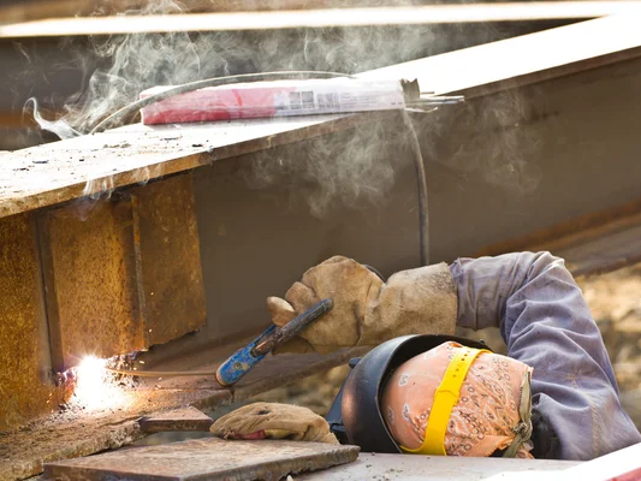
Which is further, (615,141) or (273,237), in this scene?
(615,141)

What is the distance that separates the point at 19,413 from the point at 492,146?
3.05 metres

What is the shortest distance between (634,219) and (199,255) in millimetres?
3317

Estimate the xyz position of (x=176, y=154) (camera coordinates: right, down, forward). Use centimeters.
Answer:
(-34, -21, 510)

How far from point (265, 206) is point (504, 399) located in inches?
74.3

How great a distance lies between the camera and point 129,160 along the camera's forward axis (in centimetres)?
502

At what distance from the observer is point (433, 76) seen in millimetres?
7737

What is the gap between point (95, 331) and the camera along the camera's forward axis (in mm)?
5219

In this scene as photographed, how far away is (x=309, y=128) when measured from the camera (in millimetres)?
5773

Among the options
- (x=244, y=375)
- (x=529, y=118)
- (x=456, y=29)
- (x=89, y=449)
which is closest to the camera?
(x=89, y=449)

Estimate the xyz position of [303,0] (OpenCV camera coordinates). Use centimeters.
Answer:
(-11, -156, 1391)

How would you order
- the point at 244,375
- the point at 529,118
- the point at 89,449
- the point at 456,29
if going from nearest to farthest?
the point at 89,449, the point at 244,375, the point at 529,118, the point at 456,29

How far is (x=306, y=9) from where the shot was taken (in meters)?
13.8

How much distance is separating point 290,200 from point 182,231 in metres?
0.70

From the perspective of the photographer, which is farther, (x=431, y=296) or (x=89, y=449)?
(x=431, y=296)

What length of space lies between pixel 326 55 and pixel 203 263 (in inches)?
276

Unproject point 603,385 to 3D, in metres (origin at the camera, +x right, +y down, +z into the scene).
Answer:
(0.67, 0.34, 5.06)

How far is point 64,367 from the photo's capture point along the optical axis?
5055 mm

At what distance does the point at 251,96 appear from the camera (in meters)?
6.07

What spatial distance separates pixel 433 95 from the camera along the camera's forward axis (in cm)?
671

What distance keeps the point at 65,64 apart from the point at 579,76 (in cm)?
510

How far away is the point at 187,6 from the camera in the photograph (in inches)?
534

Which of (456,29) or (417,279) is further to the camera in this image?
(456,29)
